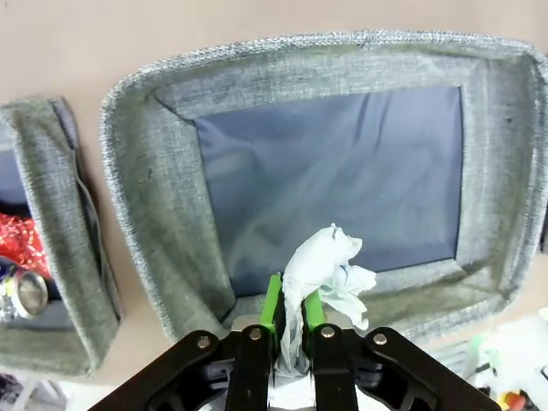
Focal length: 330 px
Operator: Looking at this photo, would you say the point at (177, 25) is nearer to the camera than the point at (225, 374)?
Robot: no
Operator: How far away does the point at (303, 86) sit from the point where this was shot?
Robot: Somewhere near 0.222 metres.
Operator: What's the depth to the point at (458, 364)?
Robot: Depth: 0.543 metres.
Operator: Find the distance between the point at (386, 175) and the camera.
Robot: The point at (386, 175) sits about 0.252 metres away.
